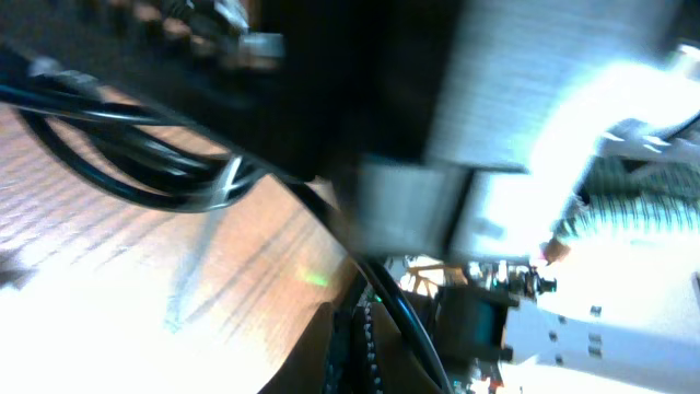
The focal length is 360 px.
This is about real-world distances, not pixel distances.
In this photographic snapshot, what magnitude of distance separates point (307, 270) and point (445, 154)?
0.294 m

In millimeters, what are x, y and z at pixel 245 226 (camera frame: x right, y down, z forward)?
(-74, 20, 245)

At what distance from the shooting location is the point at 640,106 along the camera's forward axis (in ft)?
0.231

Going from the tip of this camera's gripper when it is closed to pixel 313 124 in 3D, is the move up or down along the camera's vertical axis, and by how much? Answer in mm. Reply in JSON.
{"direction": "up", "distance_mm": 46}

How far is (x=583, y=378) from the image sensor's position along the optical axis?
0.895 feet

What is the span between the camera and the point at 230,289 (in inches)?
9.40

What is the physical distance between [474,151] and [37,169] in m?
0.168

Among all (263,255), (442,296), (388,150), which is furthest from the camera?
(442,296)

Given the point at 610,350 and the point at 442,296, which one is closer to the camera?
the point at 610,350

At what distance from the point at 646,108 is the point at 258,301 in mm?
253

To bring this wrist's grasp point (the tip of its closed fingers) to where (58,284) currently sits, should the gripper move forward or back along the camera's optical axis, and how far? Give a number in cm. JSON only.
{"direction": "forward", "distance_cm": 5.3}

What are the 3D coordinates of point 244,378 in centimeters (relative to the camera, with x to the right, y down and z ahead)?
(-8.0, 13.4, 26.2)

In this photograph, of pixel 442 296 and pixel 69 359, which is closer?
pixel 69 359

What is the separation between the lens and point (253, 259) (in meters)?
0.256

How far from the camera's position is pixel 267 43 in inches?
2.35

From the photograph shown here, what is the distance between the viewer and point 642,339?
276mm

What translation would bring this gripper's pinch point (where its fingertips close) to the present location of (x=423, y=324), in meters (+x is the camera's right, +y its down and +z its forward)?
(0.072, 0.093, 0.260)

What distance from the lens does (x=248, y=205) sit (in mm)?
246

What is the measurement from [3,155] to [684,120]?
205mm

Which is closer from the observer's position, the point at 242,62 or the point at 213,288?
the point at 242,62

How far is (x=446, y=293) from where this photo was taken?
357 millimetres

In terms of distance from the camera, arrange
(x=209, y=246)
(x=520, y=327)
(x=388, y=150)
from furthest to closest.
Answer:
(x=520, y=327) → (x=209, y=246) → (x=388, y=150)

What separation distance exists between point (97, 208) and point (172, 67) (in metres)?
0.131

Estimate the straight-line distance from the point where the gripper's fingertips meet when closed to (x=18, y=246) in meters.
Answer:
0.135

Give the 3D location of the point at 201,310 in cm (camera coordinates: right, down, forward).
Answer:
(-9.3, 7.0, 21.9)

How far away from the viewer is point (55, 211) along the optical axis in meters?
0.144

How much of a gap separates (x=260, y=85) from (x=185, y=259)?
0.569 feet
